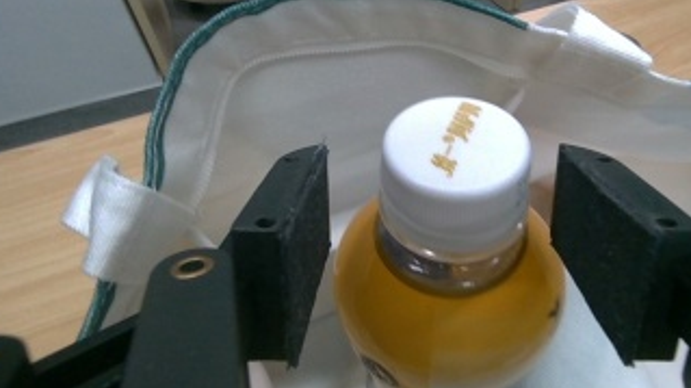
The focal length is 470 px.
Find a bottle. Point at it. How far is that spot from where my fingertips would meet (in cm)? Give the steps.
Where the fingertips would meet: pixel (435, 181), depth ≈ 11.2 cm
Bottle: pixel (451, 269), depth ≈ 9.2 cm
Ahead = object depth − fingertip depth = 9.2 − 11.2 = -2.0 cm
Right of the fingertips ≈ 0.1 cm
Down from the fingertips ≈ 1.6 cm
Straight-line distance = √(ahead² + right² + down²) = √((-2.0)² + 0.1² + 1.6²) = 2.6 cm
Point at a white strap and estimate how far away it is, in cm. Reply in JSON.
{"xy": [135, 224], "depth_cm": 11.2}
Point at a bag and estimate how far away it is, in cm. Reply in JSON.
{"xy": [302, 70], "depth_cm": 15.6}
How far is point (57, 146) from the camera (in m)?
0.35
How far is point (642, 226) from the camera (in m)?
0.07
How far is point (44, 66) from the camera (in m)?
1.19
